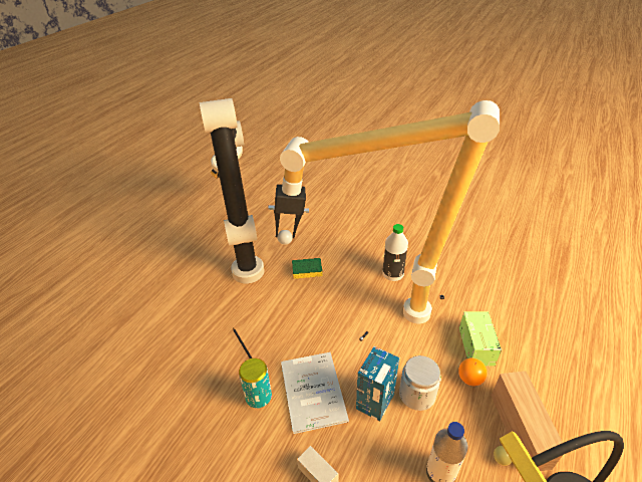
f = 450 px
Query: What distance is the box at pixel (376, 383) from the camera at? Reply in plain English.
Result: Looking through the camera, the box at pixel (376, 383) is about 38.3 inches away.
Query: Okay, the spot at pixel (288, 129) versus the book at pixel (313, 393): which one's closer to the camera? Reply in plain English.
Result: Between the spot at pixel (288, 129) and the book at pixel (313, 393), the one more in the foreground is the book at pixel (313, 393).
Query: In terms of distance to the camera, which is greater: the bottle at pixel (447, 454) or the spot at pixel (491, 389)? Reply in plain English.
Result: Between the bottle at pixel (447, 454) and the spot at pixel (491, 389), the more distant from the lens is the spot at pixel (491, 389).
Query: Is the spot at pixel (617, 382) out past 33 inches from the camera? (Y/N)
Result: Y
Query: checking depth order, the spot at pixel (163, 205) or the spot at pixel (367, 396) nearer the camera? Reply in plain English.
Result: Comparing how far the spot at pixel (163, 205) and the spot at pixel (367, 396) are from the camera, the nearer is the spot at pixel (367, 396).
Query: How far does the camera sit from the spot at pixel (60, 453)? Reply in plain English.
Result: The spot at pixel (60, 453) is at a depth of 40.5 inches.
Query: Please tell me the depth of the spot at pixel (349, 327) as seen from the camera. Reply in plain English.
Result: From the lens, the spot at pixel (349, 327) is about 50.3 inches away.
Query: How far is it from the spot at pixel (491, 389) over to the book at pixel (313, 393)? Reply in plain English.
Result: The spot at pixel (491, 389) and the book at pixel (313, 393) sit about 17.5 inches from each other.
